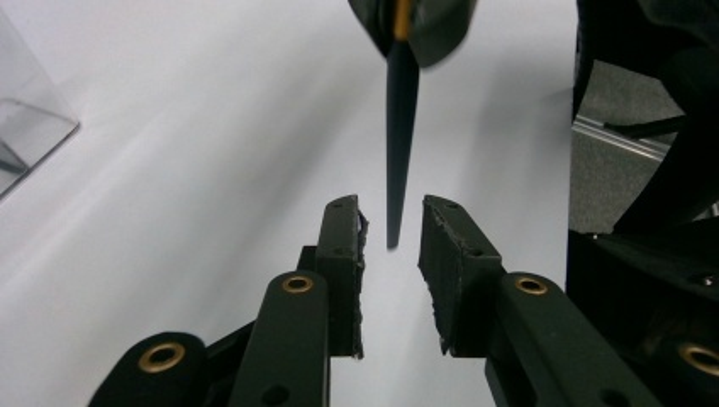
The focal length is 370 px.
Q: What's the camera's distance to the surface at <535, 170> in cm? Write numbers in words.
A: Twenty-six centimetres
Q: At what distance from the camera does the surface at <551, 121> appear in cm? Write numbers in words.
A: Twenty-nine centimetres
Q: What's the camera depth reading for the surface at <75, 231> in cm? Write numbers in words.
A: Twenty centimetres
Q: Tell me the distance from the viewpoint to the surface at <533, 255>. Answer in cm. Write numbers in words.
A: Twenty-two centimetres
